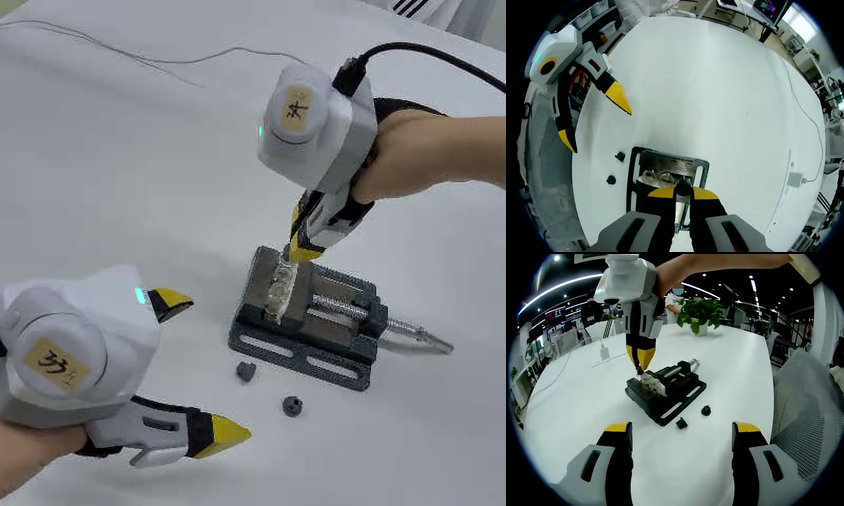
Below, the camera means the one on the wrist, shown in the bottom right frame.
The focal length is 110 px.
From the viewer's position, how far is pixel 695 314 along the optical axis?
2.141 ft

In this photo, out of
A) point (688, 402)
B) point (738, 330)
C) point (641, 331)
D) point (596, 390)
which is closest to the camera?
point (641, 331)

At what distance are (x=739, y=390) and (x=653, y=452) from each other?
237mm

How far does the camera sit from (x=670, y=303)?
149.8 cm

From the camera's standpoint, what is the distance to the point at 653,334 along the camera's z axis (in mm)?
152

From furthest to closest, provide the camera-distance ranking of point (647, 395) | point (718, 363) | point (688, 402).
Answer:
1. point (718, 363)
2. point (688, 402)
3. point (647, 395)

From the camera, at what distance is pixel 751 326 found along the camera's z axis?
11.682ft

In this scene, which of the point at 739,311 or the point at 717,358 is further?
the point at 739,311

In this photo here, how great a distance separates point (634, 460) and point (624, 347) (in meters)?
0.557

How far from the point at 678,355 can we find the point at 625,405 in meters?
0.290

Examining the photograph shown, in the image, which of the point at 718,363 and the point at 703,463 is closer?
the point at 703,463

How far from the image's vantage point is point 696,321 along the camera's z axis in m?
0.667

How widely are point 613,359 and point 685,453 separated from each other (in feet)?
1.439

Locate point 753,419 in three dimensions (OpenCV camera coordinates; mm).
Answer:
(147, 85, 177)

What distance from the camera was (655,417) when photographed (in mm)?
180

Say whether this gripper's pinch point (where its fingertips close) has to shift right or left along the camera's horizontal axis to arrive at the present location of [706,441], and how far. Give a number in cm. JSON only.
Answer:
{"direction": "right", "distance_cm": 3.8}

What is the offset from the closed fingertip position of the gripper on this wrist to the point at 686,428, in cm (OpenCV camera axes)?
(0.7, 2.7, 5.4)

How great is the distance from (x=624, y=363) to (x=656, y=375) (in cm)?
21.9

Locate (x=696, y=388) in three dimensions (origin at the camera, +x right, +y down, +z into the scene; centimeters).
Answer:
(4.0, 2.6, 26.0)

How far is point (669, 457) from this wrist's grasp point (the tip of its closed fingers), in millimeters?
59

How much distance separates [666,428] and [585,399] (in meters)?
0.225

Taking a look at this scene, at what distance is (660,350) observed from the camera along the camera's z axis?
47.8cm

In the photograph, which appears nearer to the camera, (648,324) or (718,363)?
(648,324)

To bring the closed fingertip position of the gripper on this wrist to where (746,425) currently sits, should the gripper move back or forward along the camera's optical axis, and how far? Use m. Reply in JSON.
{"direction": "back", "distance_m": 0.024}

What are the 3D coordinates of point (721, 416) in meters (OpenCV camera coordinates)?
(0.077, 0.074, 0.191)

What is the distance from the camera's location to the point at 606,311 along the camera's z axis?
3.361m

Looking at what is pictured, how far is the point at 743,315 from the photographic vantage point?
375.6 centimetres
